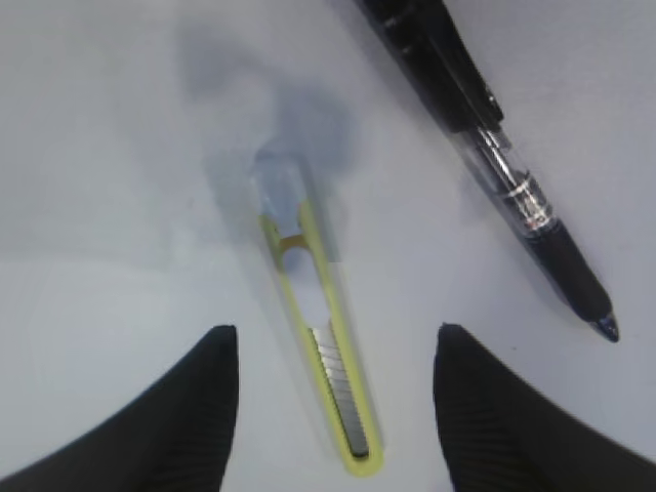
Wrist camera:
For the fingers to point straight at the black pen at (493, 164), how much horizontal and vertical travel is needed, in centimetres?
right 4.4 cm; up 3.9 cm
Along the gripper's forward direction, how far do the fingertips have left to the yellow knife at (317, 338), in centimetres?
4.1 cm
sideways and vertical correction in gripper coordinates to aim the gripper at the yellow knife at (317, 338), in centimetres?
left 0.6 cm; down 2.1 cm
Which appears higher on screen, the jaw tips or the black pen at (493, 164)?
the black pen at (493, 164)
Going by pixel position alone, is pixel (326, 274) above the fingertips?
yes
